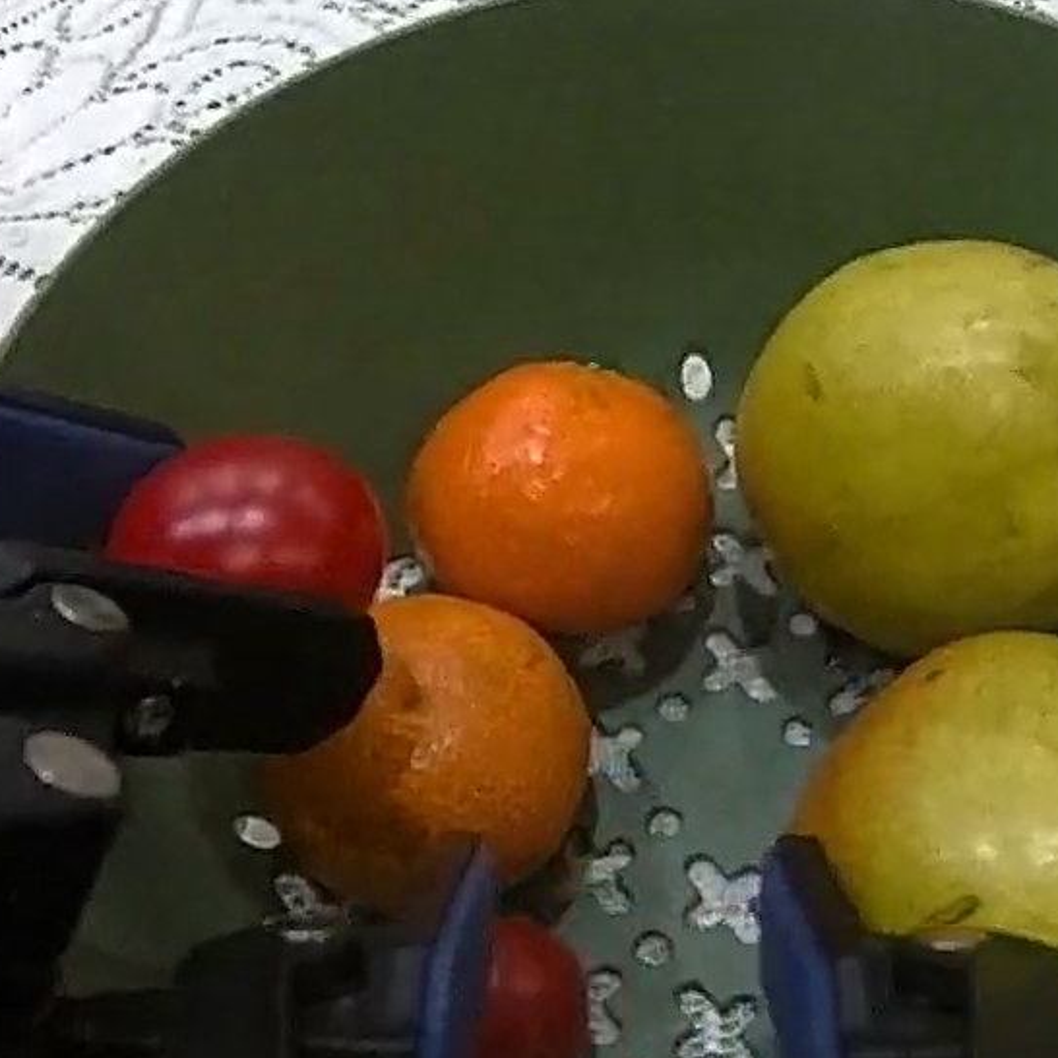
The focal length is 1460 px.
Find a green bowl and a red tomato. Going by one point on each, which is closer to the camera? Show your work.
Green bowl: at (615, 167), depth: about 23.2 cm
Red tomato: at (239, 508), depth: about 16.0 cm
Compare the depths: 16.0 < 23.2
Answer: red tomato
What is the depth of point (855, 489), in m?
0.20
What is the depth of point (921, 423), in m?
0.19
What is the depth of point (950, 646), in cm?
19.1
